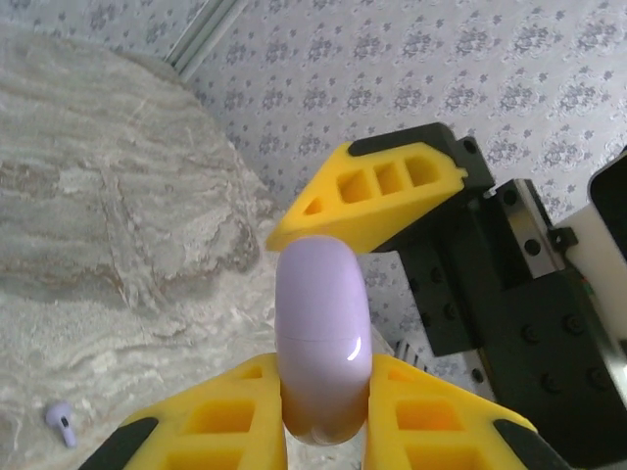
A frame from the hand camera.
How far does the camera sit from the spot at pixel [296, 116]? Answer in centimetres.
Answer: 74.8 cm
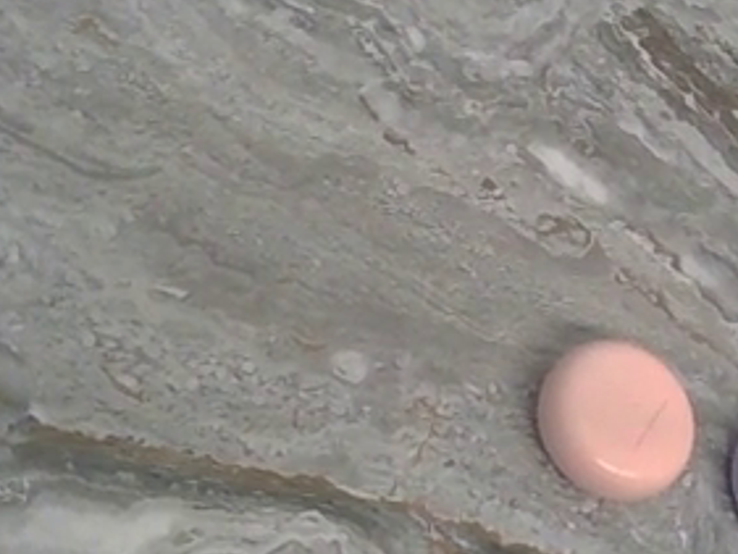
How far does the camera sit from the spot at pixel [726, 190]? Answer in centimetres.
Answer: 38.0 cm
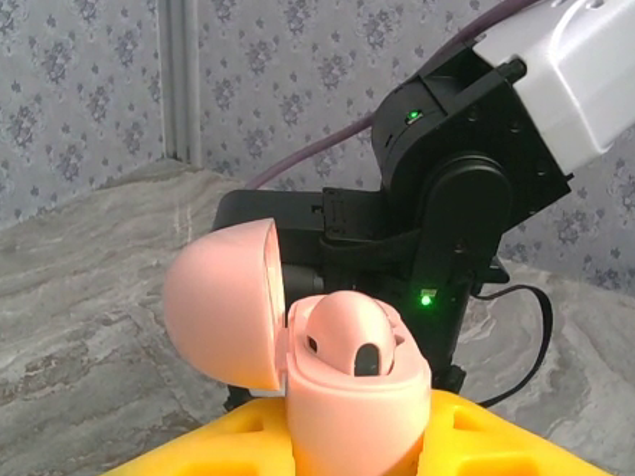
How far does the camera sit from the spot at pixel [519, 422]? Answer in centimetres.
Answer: 45.3 cm
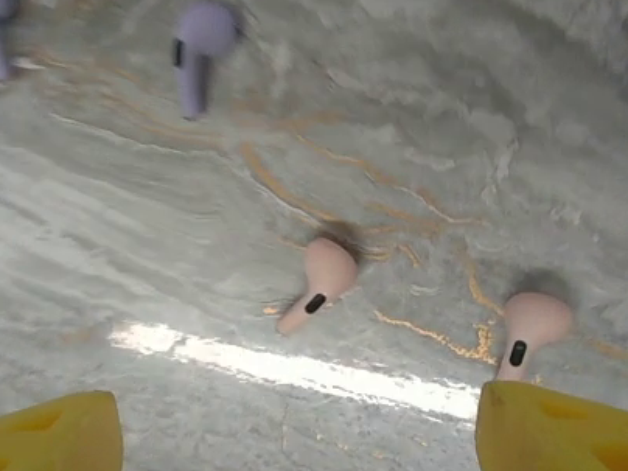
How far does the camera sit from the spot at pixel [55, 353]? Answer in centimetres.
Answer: 20.7 cm
